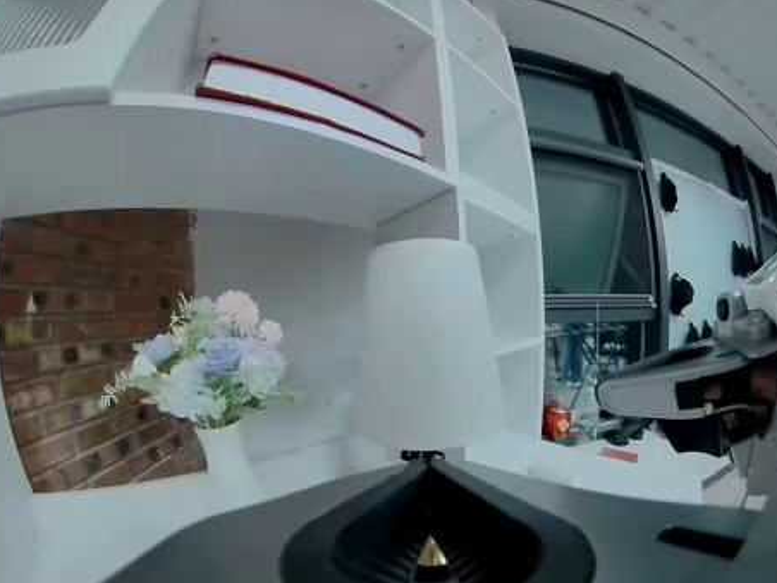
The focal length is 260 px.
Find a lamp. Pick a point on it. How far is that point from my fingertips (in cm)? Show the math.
Where the fingertips would meet: at (437, 446), depth ~ 11.0 cm
Lamp: at (427, 349), depth ~ 19.9 cm
Ahead = object depth - fingertip depth = 19.9 - 11.0 = 8.9 cm
Right of the fingertips ~ -0.2 cm
Down from the fingertips ~ -3.6 cm
Straight-line distance = sqrt(ahead**2 + right**2 + down**2) = sqrt(8.9**2 + (-0.2)**2 + (-3.6)**2) = 9.6 cm
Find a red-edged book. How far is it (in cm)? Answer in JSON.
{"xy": [317, 98], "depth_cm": 20.5}
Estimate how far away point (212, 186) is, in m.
0.261
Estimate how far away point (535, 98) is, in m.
1.125
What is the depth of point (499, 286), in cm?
60.4
